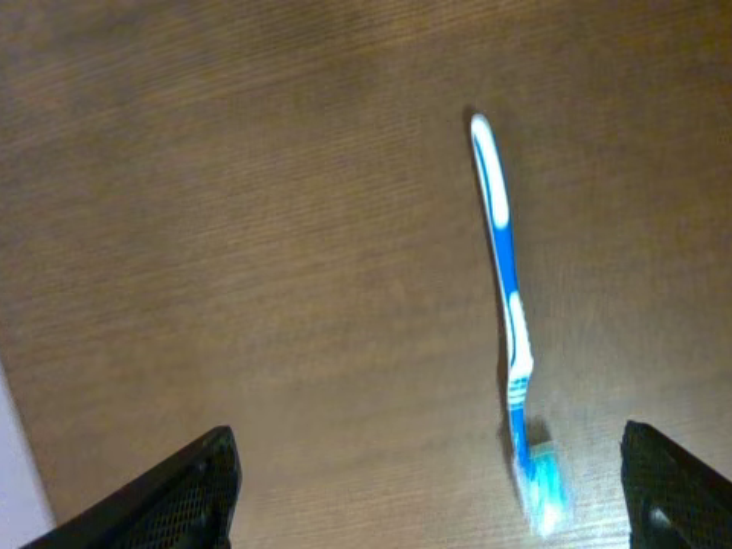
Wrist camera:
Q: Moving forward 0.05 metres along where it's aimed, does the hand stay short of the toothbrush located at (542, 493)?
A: Yes
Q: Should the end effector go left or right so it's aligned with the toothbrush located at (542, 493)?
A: Right
